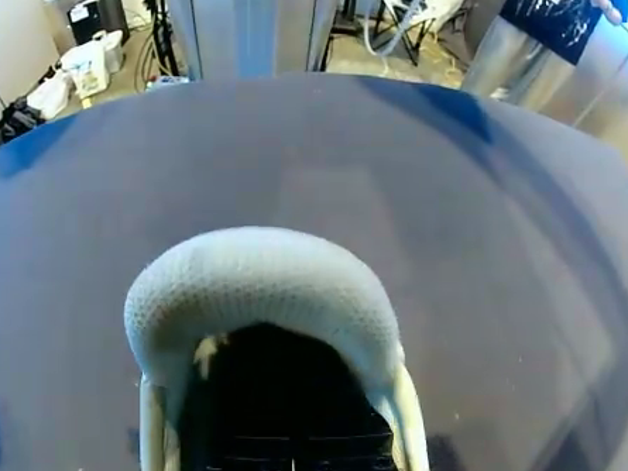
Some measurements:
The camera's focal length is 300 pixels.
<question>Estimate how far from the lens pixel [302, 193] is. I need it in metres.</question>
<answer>about 0.190 metres</answer>
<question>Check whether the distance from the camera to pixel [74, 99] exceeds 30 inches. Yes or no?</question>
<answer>yes</answer>
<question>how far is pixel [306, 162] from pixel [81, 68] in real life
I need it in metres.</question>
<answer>about 2.001 metres</answer>
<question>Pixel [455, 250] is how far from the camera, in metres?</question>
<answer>about 0.185 metres</answer>
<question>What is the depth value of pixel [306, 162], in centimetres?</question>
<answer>about 20.3 centimetres</answer>
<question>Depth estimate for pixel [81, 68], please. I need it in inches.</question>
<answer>about 47.1 inches</answer>
